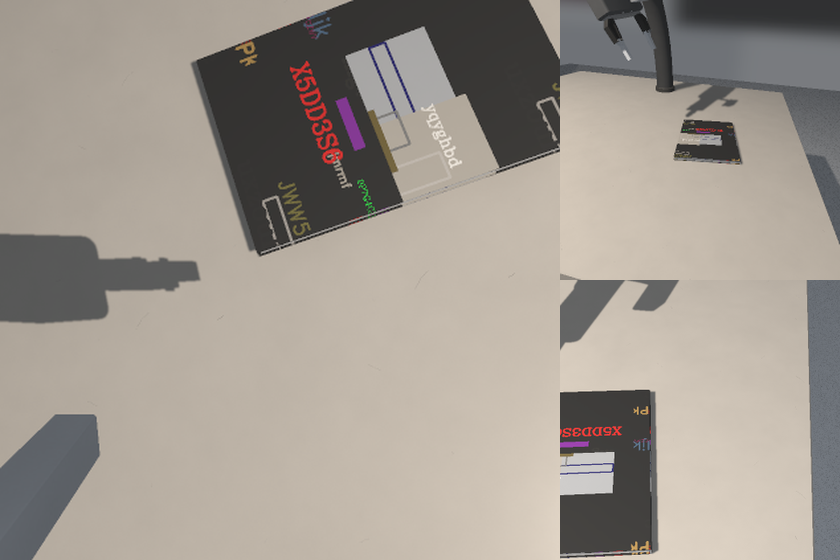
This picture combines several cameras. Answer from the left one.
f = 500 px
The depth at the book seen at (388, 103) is 345mm.
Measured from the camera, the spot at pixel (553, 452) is 291mm away.
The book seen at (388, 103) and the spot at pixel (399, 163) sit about 44mm from each other.
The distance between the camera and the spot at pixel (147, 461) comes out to 327mm.
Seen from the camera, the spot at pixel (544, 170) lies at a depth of 327mm.
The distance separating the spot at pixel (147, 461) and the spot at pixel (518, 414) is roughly 235mm.
